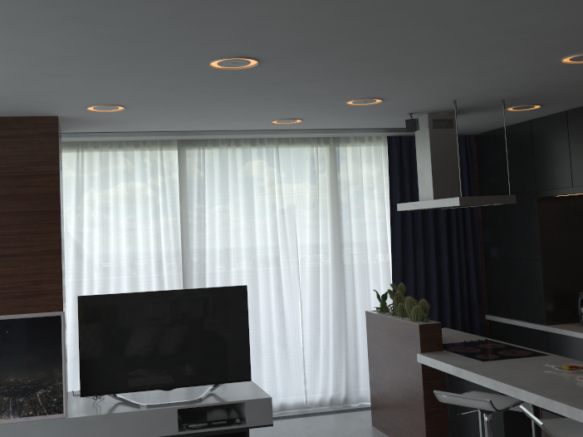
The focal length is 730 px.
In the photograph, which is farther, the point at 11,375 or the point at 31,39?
the point at 11,375

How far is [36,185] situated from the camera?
4956mm

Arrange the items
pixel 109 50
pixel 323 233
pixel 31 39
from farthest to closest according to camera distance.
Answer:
pixel 323 233 → pixel 109 50 → pixel 31 39

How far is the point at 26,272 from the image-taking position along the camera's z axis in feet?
16.2

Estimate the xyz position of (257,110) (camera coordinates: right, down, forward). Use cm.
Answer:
(-24, -78, 521)

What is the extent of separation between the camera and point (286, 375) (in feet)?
22.7

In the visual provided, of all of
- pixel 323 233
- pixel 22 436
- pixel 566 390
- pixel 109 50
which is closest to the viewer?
pixel 109 50

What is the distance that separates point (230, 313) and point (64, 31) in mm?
2942

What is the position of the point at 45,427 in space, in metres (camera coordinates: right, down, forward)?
(-1.64, 1.38, 4.89)

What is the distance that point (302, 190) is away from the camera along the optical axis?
703 cm

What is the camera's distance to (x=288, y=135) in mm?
6773

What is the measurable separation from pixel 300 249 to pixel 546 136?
7.89ft

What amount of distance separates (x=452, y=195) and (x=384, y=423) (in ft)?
6.34

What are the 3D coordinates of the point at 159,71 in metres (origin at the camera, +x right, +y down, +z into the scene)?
(-0.69, -0.77, 3.79)

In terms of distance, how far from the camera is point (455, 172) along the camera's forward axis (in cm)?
584

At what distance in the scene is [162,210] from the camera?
6700 millimetres

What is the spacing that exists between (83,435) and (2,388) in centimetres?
63

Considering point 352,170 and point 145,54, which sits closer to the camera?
point 145,54

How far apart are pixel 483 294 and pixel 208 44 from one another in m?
5.01

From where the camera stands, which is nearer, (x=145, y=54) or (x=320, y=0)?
(x=320, y=0)

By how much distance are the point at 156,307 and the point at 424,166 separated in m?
2.37

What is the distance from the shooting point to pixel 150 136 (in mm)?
6326

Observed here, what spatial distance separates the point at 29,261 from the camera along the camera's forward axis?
4934 mm
